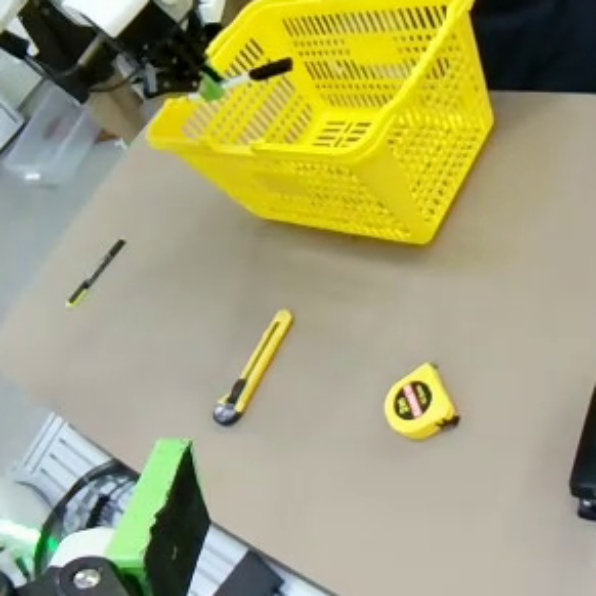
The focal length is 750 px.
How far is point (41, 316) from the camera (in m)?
1.062
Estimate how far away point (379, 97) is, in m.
0.945
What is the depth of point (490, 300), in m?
0.719
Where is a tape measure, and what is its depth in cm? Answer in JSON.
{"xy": [418, 406], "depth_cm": 65.2}
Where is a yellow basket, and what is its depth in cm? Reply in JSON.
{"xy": [363, 154], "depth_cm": 64.2}
